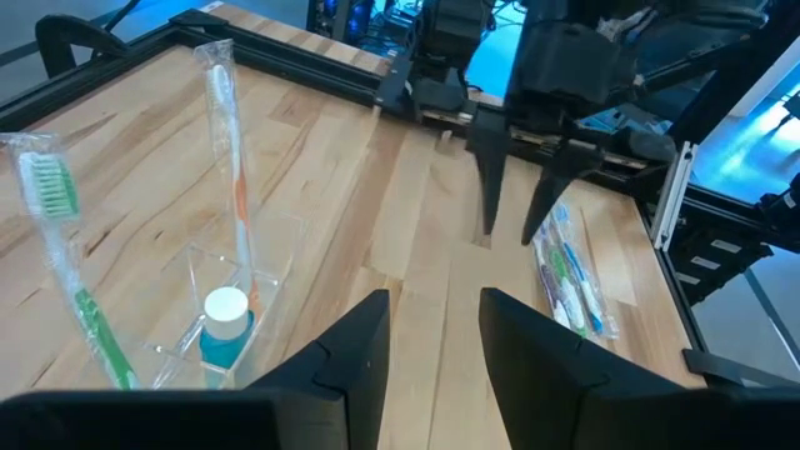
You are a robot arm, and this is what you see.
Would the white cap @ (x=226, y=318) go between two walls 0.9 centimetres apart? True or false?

false

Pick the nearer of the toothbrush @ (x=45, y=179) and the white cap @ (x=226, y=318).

That would be the toothbrush.

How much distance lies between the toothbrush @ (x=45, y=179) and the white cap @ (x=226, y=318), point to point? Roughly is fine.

Just about 10 centimetres.

